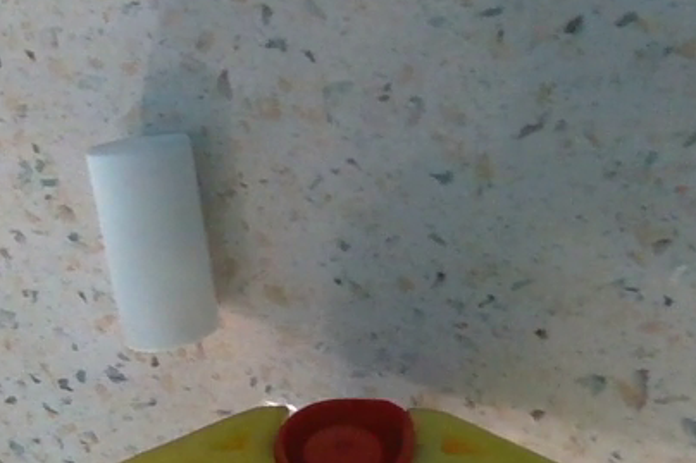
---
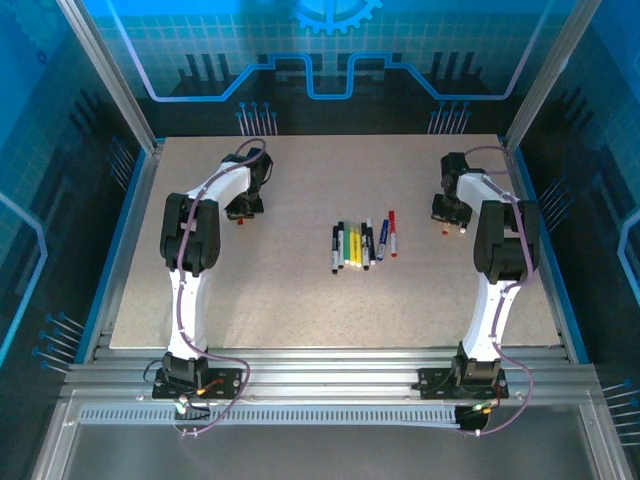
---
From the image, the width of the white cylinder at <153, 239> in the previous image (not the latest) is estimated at 1.5 centimetres.
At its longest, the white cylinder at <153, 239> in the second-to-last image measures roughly 3.1 centimetres.
